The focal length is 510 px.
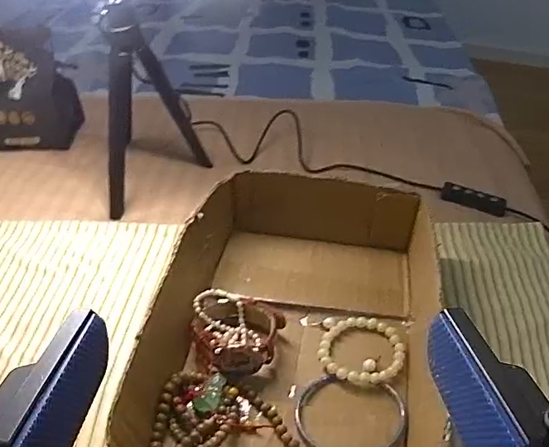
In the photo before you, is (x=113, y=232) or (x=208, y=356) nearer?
(x=208, y=356)

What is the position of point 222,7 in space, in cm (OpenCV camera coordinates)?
(-11.2, -46.0, 101.8)

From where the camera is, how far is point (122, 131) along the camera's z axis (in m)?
0.460

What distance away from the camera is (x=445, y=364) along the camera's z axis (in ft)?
0.358

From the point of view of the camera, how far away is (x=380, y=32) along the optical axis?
0.927 meters

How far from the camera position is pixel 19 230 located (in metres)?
0.446

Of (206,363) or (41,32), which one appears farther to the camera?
(41,32)

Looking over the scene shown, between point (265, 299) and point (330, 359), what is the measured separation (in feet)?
0.238

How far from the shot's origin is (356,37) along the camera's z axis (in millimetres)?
892

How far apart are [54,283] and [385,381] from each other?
276 mm

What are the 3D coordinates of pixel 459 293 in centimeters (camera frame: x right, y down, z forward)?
(15.0, 5.9, 39.4)

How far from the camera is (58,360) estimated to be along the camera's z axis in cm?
9.5

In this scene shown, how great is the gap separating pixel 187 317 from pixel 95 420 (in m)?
0.098

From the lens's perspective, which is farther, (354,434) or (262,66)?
(262,66)

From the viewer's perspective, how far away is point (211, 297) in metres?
0.375

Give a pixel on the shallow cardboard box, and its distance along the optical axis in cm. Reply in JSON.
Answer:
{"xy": [196, 425], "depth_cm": 29.5}

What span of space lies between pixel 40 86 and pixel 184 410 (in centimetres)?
39.6

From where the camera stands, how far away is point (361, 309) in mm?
379
